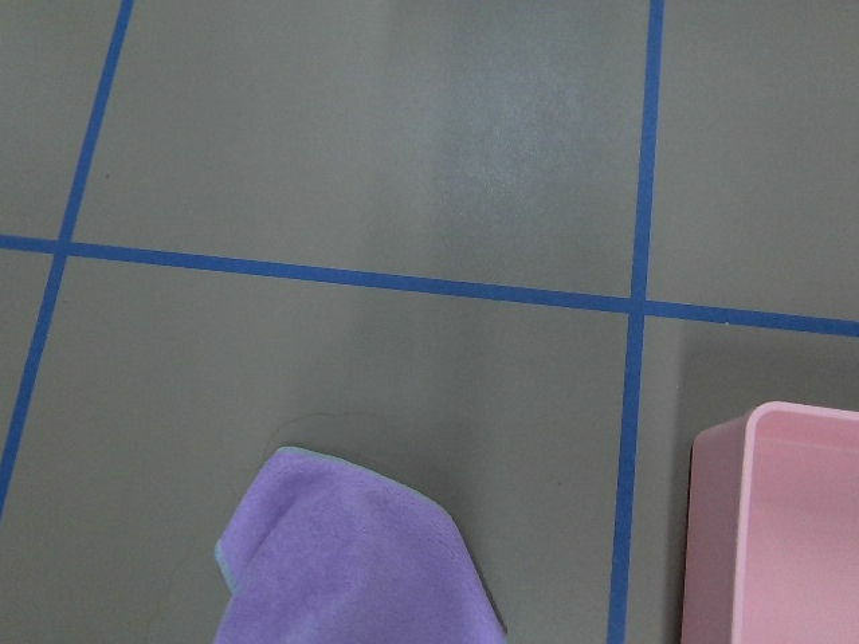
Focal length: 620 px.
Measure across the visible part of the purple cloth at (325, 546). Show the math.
True span ≈ 15.0 cm
Edges: (218, 546), (463, 546)
Span in pixels = 463 - 218 = 245 px
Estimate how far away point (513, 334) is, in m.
0.40
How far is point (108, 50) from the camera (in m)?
0.47
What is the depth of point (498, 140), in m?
0.43
